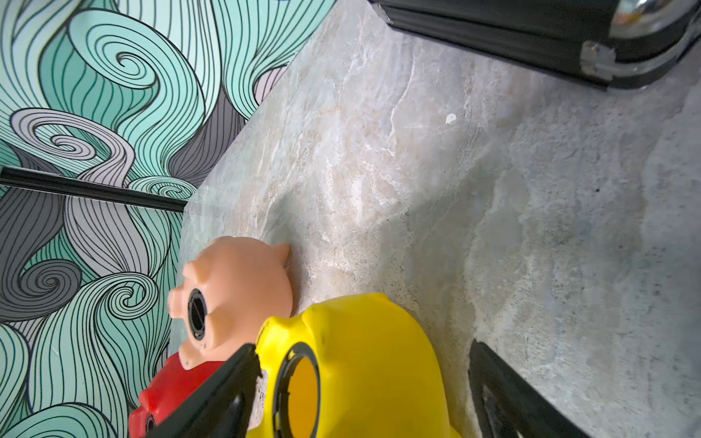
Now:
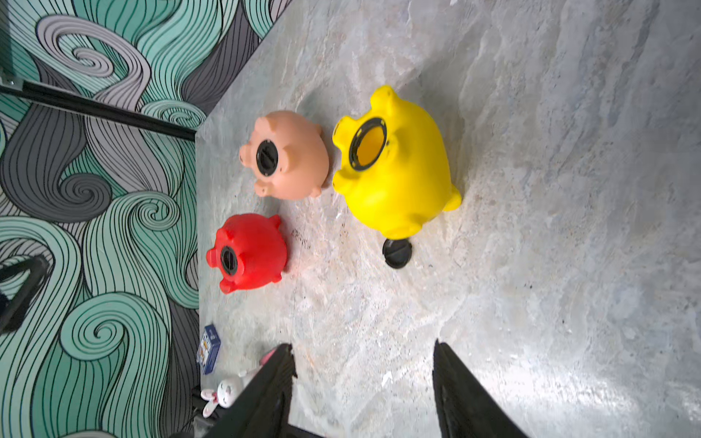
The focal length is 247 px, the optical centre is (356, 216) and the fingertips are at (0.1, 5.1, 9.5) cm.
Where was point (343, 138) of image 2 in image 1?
[269, 356]
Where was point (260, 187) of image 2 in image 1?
[185, 358]
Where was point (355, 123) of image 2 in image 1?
[287, 337]
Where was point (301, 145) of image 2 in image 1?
[242, 299]
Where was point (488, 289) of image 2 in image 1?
out of view
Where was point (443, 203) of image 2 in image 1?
out of view
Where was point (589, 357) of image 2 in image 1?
out of view
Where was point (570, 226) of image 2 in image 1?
out of view
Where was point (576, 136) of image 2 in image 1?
out of view
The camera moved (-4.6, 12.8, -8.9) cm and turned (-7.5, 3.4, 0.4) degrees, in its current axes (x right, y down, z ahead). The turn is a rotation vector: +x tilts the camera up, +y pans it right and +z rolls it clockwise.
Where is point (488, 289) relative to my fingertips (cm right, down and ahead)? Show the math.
Match in image 1: out of view, so can't triangulate
Estimated depth ~ 23.6 cm
Right of the camera ~ 12.6 cm
Down from the camera ~ 6.5 cm
Offset = (right, down, depth) - fingertips = (12.6, 6.5, 23.6) - (0.1, 5.1, 9.5) = (12.5, 1.4, 14.1) cm
Would the fingertips close on that exact spot? no
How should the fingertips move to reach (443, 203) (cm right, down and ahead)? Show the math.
Match in image 1: out of view, so can't triangulate
Estimated depth ~ 21.8 cm
Right of the camera = (x - centre x) * depth / focal length = (443 - 356) * 21.8 / 247 = 7.7 cm
Down from the camera = (y - centre y) * depth / focal length = (203 - 216) * 21.8 / 247 = -1.1 cm
Offset = (right, down, depth) - fingertips = (7.7, -1.1, 21.8) - (0.1, 5.1, 9.5) = (7.6, -6.2, 12.3) cm
Would the fingertips close on that exact spot? no
